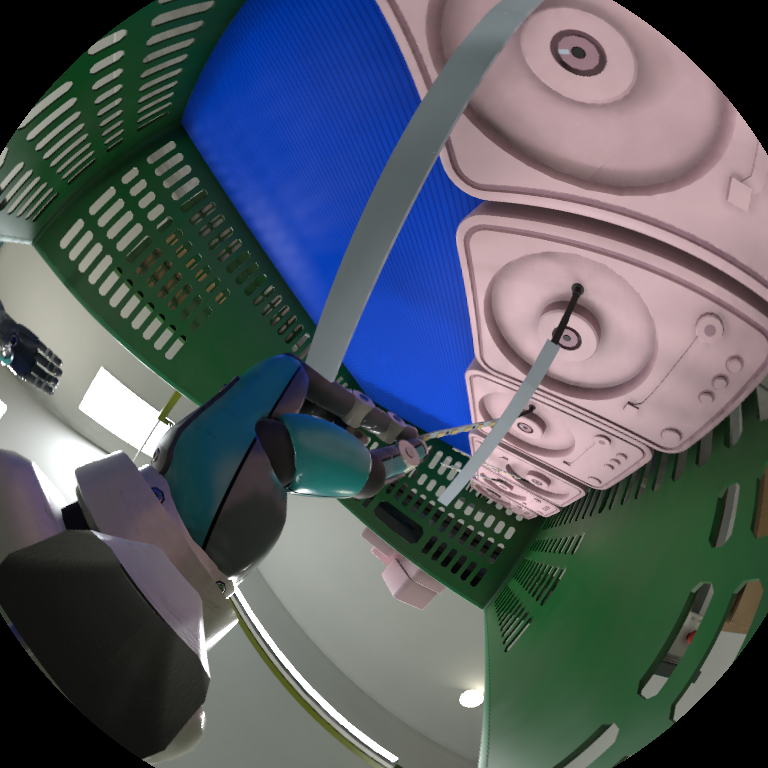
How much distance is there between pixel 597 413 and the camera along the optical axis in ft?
0.30

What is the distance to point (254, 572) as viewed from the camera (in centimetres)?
261.7

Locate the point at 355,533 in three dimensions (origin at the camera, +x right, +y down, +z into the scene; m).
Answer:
(-0.320, 1.676, 2.693)

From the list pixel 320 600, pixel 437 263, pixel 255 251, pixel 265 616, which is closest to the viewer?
pixel 437 263

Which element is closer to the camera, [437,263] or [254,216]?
[437,263]

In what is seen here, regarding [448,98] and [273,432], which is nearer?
[448,98]

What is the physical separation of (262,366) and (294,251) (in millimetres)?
239

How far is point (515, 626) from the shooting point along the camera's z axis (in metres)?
0.15

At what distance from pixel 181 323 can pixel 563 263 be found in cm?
36.7

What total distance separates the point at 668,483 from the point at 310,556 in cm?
344.6

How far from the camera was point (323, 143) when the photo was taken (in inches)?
4.56

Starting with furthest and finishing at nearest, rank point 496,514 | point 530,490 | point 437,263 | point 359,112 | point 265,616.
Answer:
point 265,616
point 496,514
point 530,490
point 437,263
point 359,112

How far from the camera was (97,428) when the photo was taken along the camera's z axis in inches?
72.83

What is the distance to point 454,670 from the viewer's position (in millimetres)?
1427

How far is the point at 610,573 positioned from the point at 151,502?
18.2 cm

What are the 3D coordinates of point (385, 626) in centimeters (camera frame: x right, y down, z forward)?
(1.5, 244.3, 193.9)

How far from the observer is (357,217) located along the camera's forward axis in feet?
0.53

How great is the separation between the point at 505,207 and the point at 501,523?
279.6cm

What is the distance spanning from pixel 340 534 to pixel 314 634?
1.34 metres

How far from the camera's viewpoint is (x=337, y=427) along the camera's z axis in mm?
68

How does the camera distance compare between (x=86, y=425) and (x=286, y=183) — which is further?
(x=86, y=425)

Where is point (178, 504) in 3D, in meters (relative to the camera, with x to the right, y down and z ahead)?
(-0.035, 0.021, 0.033)

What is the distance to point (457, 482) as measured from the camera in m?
0.09
